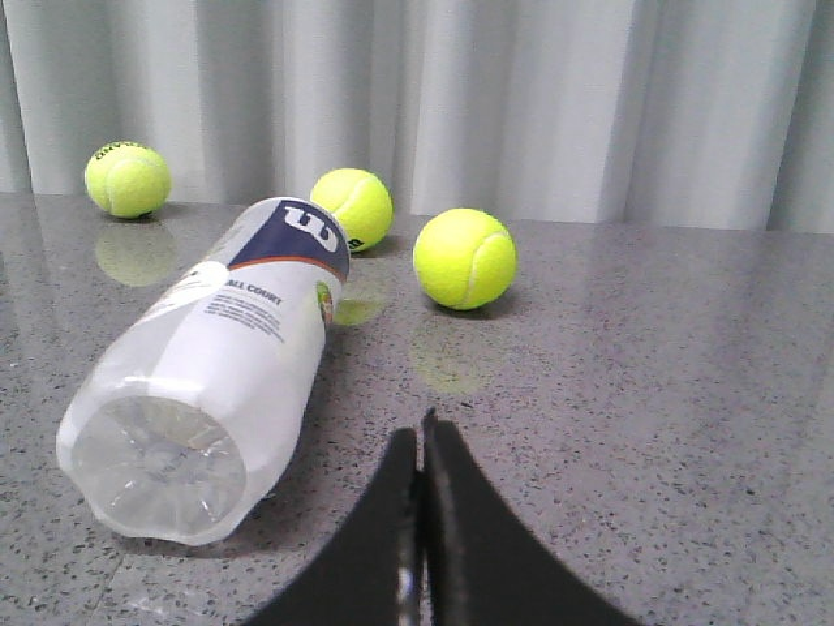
**Question:** the tennis can, width
A rough figure will do. Answer in a sentence.
**Answer:** A grasp on the tennis can requires a jaw opening of about 74 mm.

**Question:** How far does the camera sit from the tennis can? A rough figure will do. Answer in a sentence.
**Answer:** Judging by eye, the tennis can is 204 mm from the camera.

